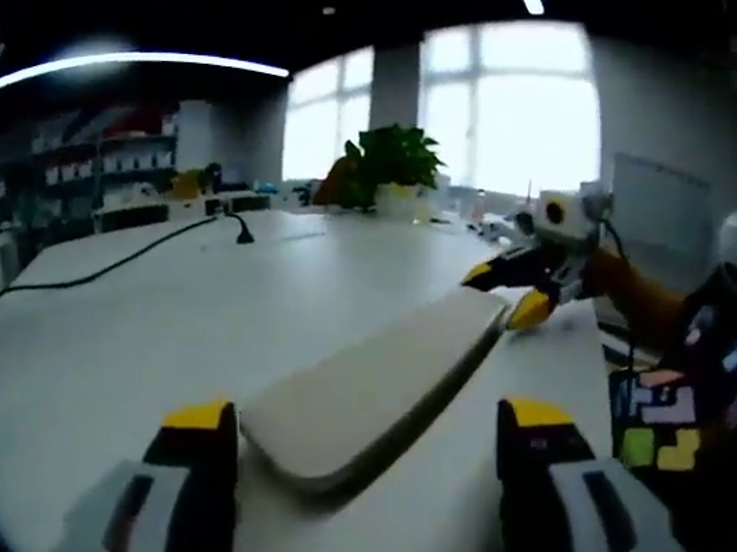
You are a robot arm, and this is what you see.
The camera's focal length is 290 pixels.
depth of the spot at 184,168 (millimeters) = 3857
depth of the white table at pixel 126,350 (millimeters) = 164
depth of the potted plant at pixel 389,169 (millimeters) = 1007
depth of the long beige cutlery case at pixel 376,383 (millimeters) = 127
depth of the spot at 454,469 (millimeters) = 110
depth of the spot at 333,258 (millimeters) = 471
